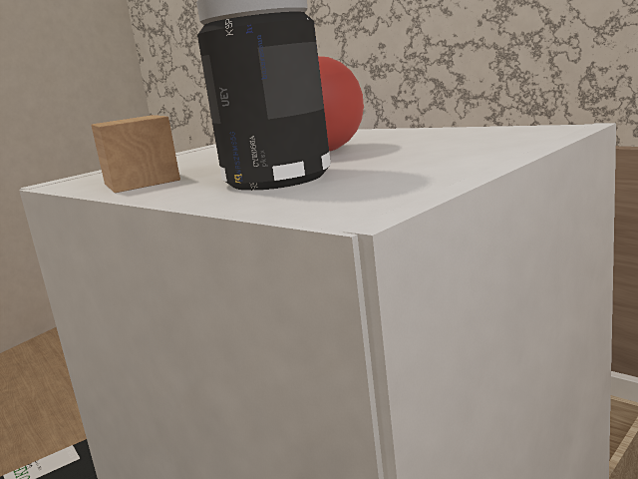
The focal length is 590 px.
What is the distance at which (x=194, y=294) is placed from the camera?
1.104 feet

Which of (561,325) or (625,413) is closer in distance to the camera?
(561,325)

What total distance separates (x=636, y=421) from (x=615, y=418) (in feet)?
0.174

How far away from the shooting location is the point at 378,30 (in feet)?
10.885

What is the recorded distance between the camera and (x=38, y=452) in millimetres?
2590

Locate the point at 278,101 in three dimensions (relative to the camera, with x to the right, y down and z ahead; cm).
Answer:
(-2.3, -7.8, 33.5)

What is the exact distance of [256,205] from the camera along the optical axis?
1.042 ft

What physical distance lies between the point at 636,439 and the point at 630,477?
43 mm

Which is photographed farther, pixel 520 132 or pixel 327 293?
pixel 520 132

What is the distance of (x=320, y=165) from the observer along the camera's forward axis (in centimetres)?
35.9

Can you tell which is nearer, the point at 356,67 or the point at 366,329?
the point at 366,329

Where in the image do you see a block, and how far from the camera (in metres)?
(136, 153), 0.409 metres

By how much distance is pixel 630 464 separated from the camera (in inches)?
26.23

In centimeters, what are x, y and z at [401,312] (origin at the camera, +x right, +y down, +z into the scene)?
(3.6, 3.2, 25.7)

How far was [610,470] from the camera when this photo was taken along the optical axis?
61.8 cm

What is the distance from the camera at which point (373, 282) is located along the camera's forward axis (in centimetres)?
24.3

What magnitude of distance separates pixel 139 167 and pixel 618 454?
577 millimetres

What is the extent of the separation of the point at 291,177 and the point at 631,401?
0.598 metres
